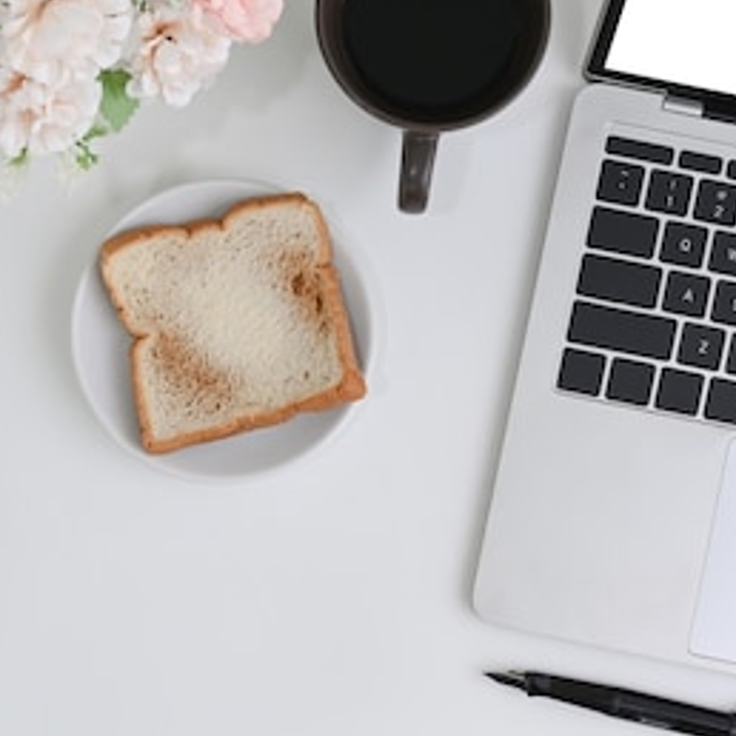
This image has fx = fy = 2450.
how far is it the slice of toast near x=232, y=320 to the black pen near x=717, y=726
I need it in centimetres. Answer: 24.3 centimetres.
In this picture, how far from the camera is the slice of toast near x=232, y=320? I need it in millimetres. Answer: 946 millimetres.
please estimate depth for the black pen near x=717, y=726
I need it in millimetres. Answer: 942 millimetres.
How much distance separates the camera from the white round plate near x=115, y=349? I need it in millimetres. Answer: 942 millimetres.
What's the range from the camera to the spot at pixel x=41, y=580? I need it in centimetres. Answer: 96.0 centimetres.
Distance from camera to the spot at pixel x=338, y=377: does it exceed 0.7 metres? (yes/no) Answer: Yes.
